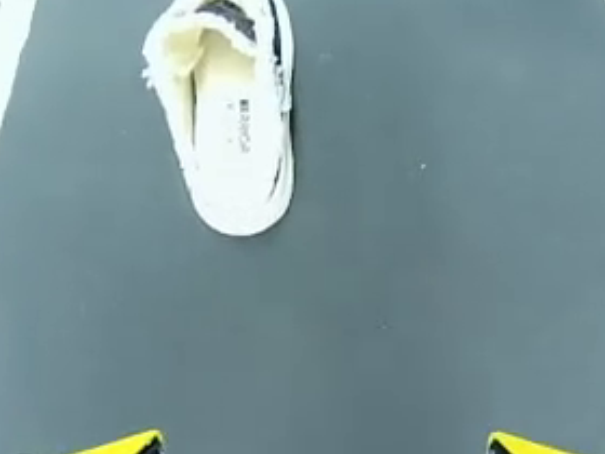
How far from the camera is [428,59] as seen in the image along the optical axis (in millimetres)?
386

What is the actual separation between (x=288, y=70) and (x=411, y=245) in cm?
17.8

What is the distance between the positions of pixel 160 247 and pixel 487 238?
0.26 metres

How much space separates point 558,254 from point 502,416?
0.14m

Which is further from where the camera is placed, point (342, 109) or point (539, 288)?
point (342, 109)

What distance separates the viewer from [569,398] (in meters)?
0.29

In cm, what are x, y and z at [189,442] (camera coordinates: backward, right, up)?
(-30.0, -8.5, -15.6)

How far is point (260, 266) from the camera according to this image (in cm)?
33.8

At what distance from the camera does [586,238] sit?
331 mm

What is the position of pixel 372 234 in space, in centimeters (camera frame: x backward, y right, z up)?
(-34.0, 5.3, -0.6)

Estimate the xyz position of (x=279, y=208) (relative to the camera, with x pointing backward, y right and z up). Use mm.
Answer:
(-340, -17, 14)

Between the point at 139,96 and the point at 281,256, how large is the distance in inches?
8.06

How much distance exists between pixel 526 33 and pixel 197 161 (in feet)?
1.14

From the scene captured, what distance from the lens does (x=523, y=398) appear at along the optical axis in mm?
296

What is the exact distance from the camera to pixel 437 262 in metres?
0.33

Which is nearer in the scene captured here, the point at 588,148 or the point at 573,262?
the point at 573,262

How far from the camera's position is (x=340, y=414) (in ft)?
0.99

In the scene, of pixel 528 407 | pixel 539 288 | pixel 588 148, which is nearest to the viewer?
pixel 528 407

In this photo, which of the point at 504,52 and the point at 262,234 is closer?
the point at 262,234

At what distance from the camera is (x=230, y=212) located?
1.094 feet

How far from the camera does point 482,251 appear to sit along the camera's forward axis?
0.33 m

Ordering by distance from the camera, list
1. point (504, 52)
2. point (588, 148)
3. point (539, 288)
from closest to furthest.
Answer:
point (539, 288) < point (588, 148) < point (504, 52)

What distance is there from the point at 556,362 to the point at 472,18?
0.33 metres
